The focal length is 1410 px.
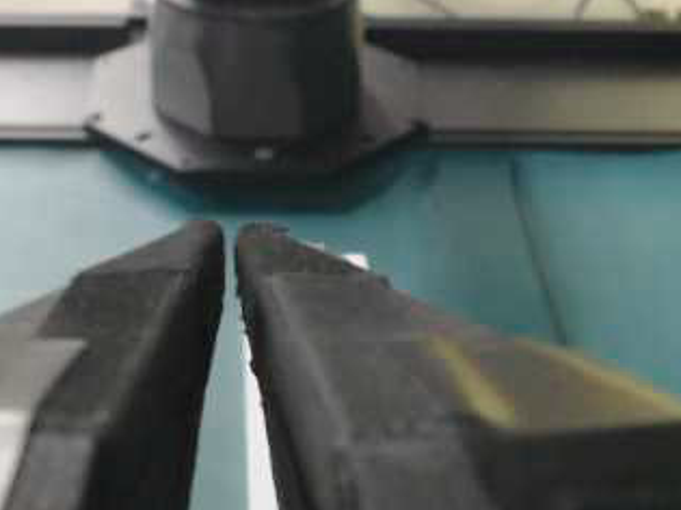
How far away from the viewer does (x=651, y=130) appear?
2.373 ft

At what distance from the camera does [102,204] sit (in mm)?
707

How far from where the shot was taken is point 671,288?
1.975ft

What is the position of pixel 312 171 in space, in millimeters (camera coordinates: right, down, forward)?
(-13, -39, 650)

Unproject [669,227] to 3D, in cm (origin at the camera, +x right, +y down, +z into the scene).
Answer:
(14.8, -1.2, 64.4)

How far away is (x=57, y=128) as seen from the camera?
74.1 centimetres

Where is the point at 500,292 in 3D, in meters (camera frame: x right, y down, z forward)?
(0.066, 0.016, 0.591)

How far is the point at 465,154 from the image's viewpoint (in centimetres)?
69.4

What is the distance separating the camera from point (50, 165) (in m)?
0.736

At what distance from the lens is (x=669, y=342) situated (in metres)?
0.568

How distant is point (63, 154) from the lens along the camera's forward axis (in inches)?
29.09

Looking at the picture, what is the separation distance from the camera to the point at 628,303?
1.937ft

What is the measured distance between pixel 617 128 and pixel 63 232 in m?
0.285
